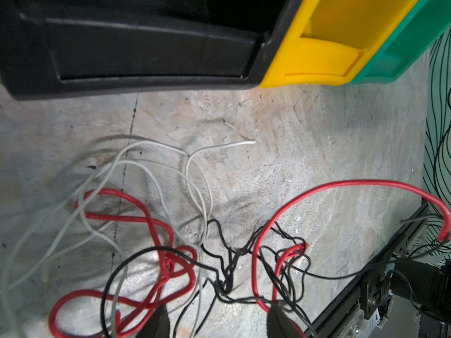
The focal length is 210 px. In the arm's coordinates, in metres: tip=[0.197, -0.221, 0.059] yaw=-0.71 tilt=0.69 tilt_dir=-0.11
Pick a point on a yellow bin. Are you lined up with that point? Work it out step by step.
Yellow bin: pixel (338, 33)
Going straight down, the gripper lands at: (171, 272)
Offset right in the image ≈ 0.148 m
Offset up in the image ≈ 0.172 m
Image right, in the arm's axes = (cos(yaw), sin(yaw)) = (cos(-0.71), sin(-0.71)) = (0.758, -0.652)
Image up, in the arm's axes = (-sin(yaw), cos(yaw)) = (0.652, 0.758)
Move = offset right × image right + offset up × image up = 0.148 × (0.758, -0.652) + 0.172 × (0.652, 0.758) = (0.224, 0.034) m
Target = tip + move = (0.197, -0.221) + (0.224, 0.034) = (0.421, -0.187) m
Length of the move = √(0.224² + 0.034²) = 0.227 m
Lined up (within 0.02 m)? 0.227 ≥ 0.02, so no
